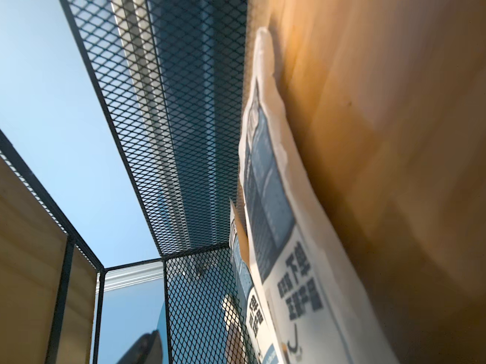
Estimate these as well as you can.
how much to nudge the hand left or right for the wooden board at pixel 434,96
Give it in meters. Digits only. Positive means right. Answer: 0.031
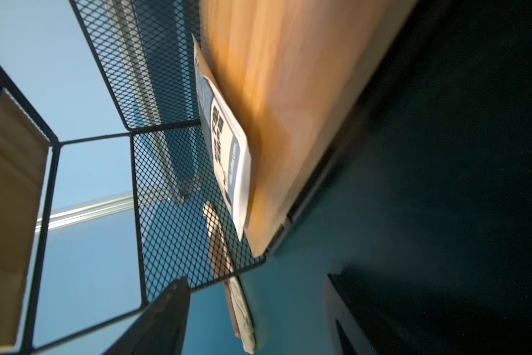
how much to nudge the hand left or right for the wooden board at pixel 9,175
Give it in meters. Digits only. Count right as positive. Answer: -0.171
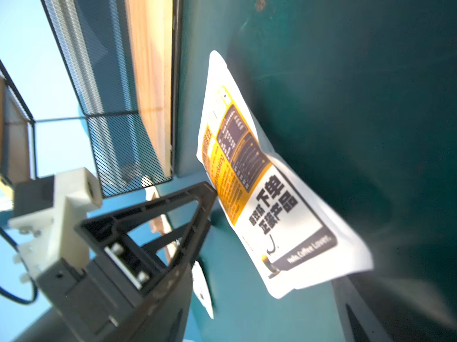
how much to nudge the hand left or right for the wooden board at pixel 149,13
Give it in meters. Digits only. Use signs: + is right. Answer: -0.114
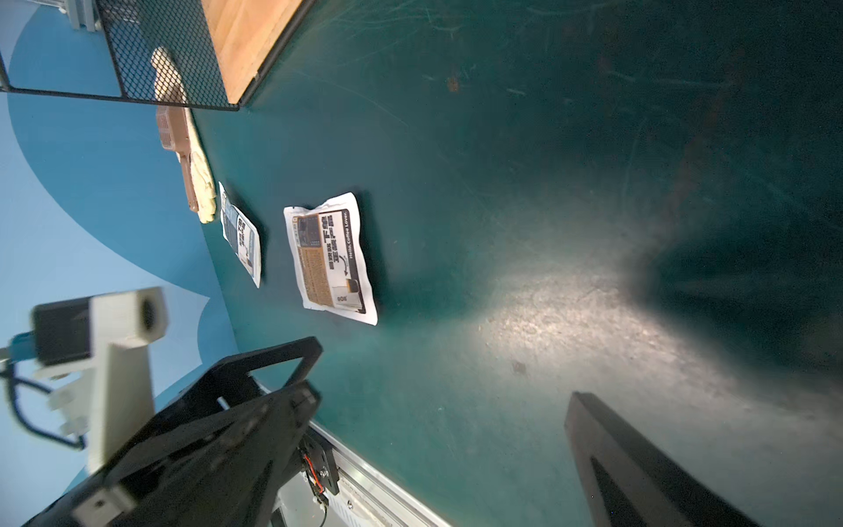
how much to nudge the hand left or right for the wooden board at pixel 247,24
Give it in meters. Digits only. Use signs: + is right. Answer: -0.156
